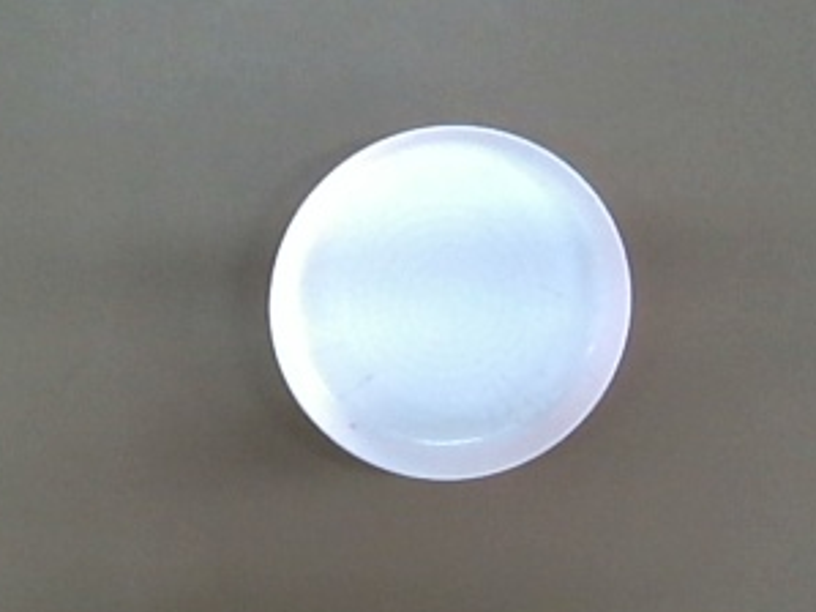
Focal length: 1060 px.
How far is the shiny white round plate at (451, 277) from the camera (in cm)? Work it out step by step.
Real span ≈ 18.4 cm
Edges: (271, 303), (629, 303)
Apparent span = 629 - 271 = 358 px
Distance = focal length * real span / apparent span = 1060 * 18.4 / 358 = 54.5 cm
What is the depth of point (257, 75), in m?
0.528
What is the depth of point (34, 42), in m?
0.522
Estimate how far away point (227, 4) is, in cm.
51.9
